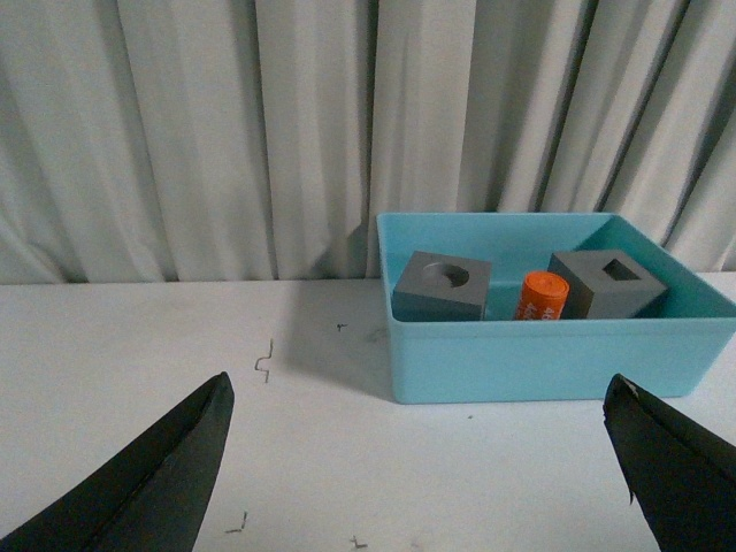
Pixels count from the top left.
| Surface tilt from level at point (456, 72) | 89 degrees |
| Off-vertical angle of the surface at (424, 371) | 5 degrees |
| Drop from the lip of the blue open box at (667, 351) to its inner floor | 3.9 inches |
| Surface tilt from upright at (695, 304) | 15 degrees |
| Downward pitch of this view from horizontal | 31 degrees |
